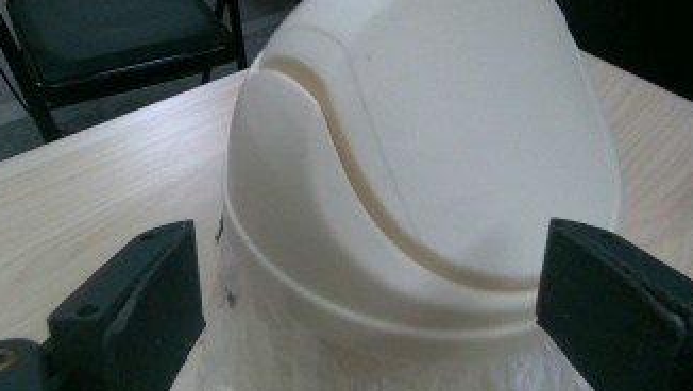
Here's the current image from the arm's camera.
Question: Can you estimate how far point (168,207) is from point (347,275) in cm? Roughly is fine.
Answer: 24

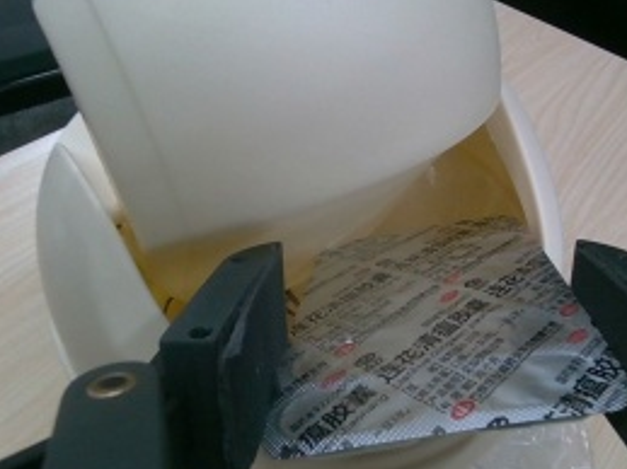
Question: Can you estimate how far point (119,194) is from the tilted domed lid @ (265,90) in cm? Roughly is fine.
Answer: 3

